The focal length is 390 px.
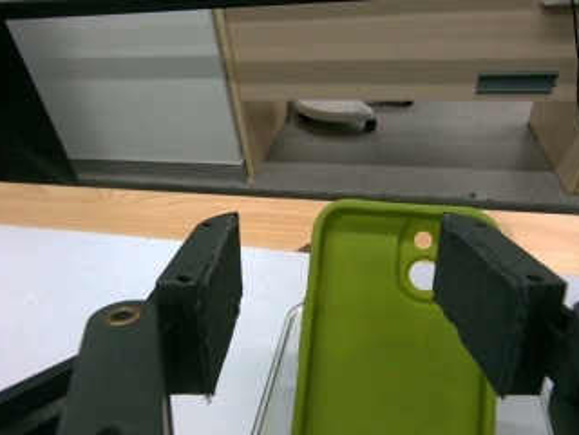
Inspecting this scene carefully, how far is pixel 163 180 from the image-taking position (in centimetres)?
164.4

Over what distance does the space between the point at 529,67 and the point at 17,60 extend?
152.3 centimetres

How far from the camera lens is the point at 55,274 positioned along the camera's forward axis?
1.051 ft

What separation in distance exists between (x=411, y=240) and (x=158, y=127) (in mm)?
1515

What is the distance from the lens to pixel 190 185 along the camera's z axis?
5.244 ft

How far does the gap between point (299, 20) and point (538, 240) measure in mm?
1081

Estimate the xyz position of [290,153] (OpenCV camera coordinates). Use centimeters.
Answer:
(0.5, -28.3, 173.6)

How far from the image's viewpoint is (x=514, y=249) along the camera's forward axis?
3.25 inches

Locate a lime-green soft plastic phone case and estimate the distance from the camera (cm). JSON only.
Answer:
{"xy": [373, 354], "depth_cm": 16.1}

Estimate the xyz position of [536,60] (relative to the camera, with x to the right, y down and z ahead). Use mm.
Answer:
(708, -449, 1091)

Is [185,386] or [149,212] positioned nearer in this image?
[185,386]

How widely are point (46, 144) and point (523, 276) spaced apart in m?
1.621

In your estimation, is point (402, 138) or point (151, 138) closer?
point (151, 138)

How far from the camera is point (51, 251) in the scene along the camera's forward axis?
13.58 inches

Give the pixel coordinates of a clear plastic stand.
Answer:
(277, 381)

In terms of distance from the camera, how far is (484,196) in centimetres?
136.6

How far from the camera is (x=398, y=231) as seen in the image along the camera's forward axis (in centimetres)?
16.9

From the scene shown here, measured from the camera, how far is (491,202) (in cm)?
133.9
